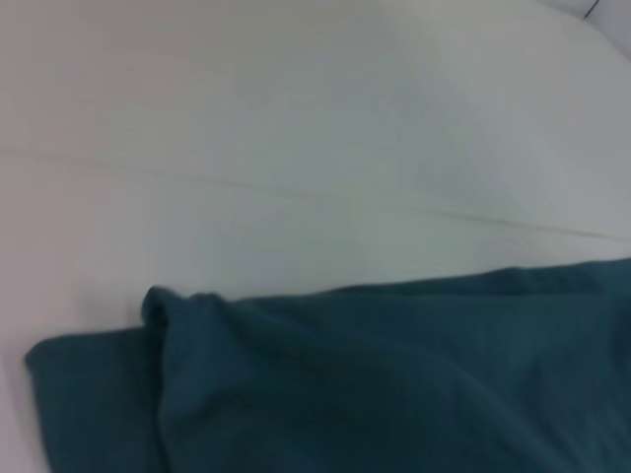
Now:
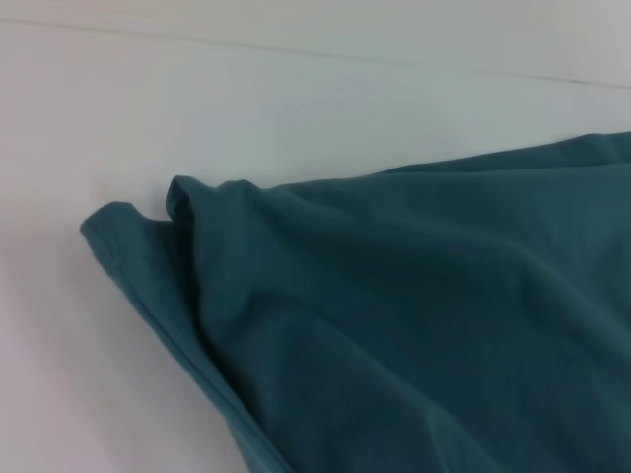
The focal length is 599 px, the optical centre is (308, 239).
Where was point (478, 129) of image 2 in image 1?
[415, 265]
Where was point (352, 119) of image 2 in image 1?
[307, 252]
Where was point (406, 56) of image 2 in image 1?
[353, 198]
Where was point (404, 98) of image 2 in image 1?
[352, 234]
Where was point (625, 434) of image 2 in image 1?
out of view
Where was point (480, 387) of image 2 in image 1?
out of view
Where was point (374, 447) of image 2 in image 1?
out of view
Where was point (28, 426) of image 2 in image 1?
out of view
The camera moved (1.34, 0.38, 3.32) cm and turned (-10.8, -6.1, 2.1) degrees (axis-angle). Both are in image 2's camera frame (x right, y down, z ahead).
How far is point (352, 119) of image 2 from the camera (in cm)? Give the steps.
Match in image 1: (307, 252)
Lens distortion: small
With the camera's turn undone = (307, 252) rotated by (10.8, 6.1, -2.1) degrees = (370, 137)
Disparity in x = 370 - 352 = 18 px
Pixels from centre = 370 - 308 = 62 px
Depth = (focal length * move right - pixels from centre * move ahead) / disparity = (599 * 1.34 - 62 * 3.32) / 18 = (802.66 - 205.84) / 18 = 596.82 / 18 = 33.2 cm
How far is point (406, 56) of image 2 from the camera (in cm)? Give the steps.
Match in image 1: (353, 198)
Lens distortion: small
With the camera's turn undone = (353, 198) rotated by (10.8, 6.1, -2.1) degrees = (417, 77)
Disparity in y = 77 - 56 = 21 px
Pixels from centre = 77 - 239 = -162 px
Depth = (focal length * move down - pixels from centre * move ahead) / disparity = (599 * 0.38 - (-162) * 3.32) / 21 = (227.62 - (-537.84)) / 21 = 765.46 / 21 = 36.5 cm
